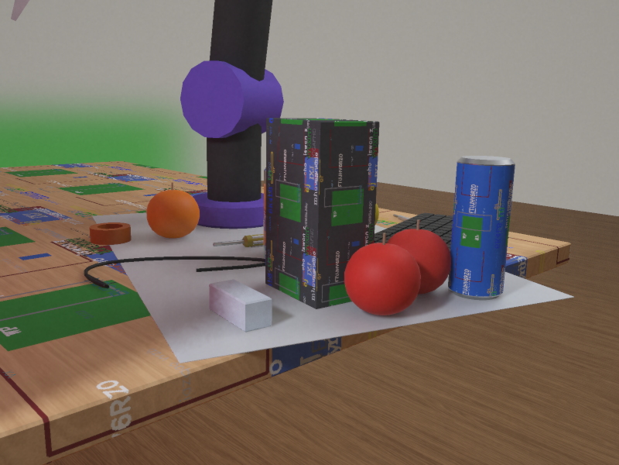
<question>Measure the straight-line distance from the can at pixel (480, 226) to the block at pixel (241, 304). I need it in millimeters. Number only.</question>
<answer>235</answer>
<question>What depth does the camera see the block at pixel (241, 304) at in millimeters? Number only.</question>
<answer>476</answer>
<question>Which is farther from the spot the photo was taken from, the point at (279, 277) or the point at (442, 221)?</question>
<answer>point at (442, 221)</answer>
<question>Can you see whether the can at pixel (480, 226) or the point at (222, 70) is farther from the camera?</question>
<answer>point at (222, 70)</answer>
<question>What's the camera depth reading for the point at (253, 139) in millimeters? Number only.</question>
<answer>876</answer>
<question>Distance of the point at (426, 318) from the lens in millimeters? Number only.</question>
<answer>516</answer>
